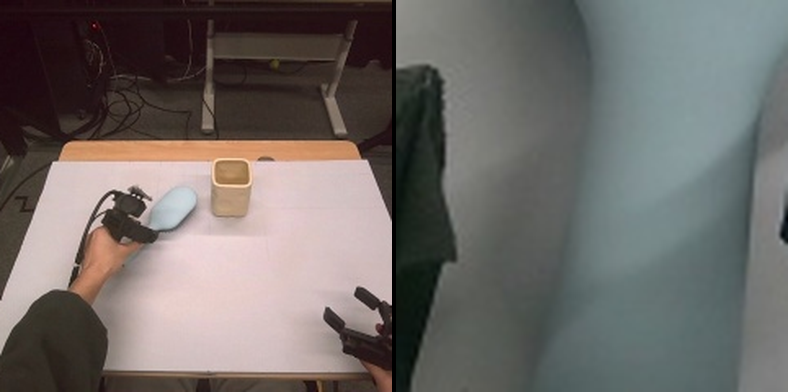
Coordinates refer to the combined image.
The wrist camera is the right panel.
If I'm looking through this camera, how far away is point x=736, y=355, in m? 0.092m
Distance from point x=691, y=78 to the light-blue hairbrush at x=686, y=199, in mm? 14mm
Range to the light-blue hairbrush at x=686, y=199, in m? 0.088m
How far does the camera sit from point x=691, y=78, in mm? 92mm
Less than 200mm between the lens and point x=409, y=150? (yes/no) yes
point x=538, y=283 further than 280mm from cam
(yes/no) no
